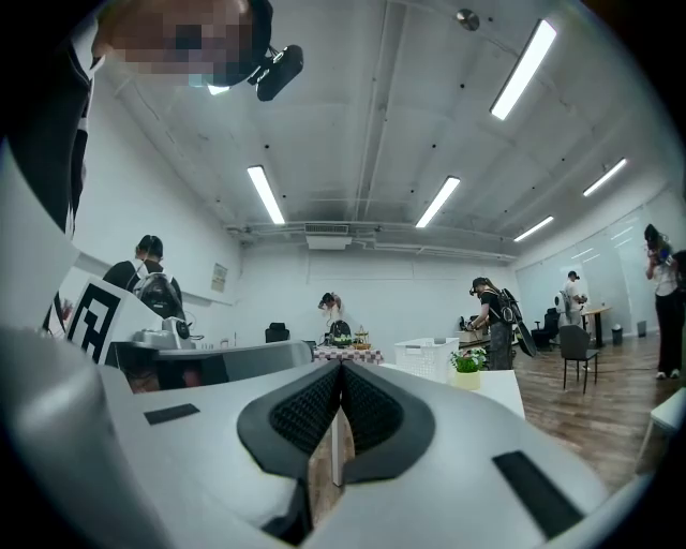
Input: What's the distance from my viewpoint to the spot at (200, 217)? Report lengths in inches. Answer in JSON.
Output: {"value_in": 87.8}
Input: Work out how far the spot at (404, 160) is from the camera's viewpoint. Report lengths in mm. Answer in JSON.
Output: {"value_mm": 2244}
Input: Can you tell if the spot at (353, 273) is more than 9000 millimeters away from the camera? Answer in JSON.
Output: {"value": false}
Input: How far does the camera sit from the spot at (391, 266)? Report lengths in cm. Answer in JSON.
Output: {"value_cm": 385.6}
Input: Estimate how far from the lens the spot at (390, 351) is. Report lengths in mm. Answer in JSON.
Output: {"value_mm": 3335}
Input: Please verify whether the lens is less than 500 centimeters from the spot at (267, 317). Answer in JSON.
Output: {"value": true}
